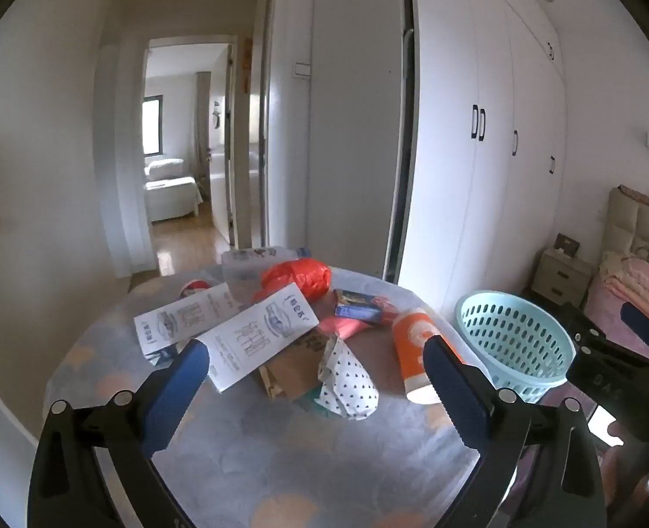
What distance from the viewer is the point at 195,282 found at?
0.357m

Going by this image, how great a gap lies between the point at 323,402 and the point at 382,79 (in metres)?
0.786

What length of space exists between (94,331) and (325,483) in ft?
1.279

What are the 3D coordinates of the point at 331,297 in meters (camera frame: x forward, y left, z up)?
(0.438, -0.012, -0.054)

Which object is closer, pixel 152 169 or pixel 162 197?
pixel 162 197

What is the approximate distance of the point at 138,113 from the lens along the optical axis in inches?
59.91

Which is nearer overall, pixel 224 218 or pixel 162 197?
pixel 224 218

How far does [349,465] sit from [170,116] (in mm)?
5573

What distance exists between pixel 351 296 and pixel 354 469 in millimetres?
238

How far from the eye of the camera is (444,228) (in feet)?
2.738

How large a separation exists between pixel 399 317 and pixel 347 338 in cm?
7.6

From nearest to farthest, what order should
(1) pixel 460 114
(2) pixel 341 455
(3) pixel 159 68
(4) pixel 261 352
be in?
(2) pixel 341 455 → (4) pixel 261 352 → (1) pixel 460 114 → (3) pixel 159 68

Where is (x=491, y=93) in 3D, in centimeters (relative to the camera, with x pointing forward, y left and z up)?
(71.6, -64.0, 64.8)

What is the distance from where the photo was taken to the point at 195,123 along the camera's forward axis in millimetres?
4164

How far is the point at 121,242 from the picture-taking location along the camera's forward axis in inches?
71.94

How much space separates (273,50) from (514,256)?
1.712 meters

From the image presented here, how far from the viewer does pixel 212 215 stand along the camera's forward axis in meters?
3.239

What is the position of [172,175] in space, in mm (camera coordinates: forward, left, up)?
(3853, 2569, 1511)

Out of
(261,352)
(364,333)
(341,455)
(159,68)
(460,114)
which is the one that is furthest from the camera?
(159,68)

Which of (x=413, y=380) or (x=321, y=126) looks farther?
(x=321, y=126)

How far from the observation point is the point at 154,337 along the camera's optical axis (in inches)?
10.15

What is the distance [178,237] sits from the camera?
281.0 centimetres

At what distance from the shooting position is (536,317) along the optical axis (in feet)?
1.411
